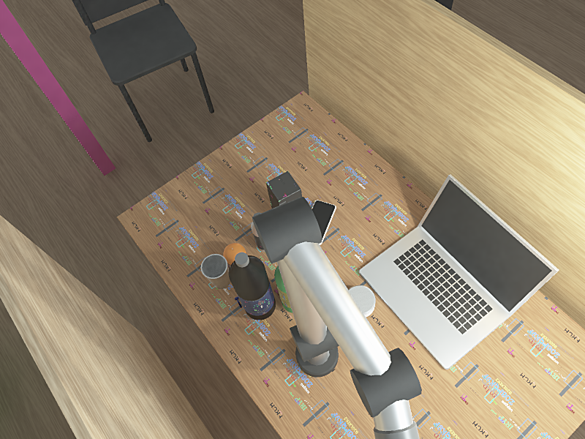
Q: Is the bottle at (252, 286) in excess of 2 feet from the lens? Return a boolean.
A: True
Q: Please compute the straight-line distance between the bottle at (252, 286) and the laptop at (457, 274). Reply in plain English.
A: approx 2 feet
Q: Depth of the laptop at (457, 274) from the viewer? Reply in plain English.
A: It's about 4 feet away.
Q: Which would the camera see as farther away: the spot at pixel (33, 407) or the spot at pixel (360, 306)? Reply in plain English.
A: The spot at pixel (33, 407) is deeper.
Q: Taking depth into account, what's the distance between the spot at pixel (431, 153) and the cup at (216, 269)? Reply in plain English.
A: Somewhere around 2 feet.
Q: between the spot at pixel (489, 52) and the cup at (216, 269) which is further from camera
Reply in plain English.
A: the cup at (216, 269)
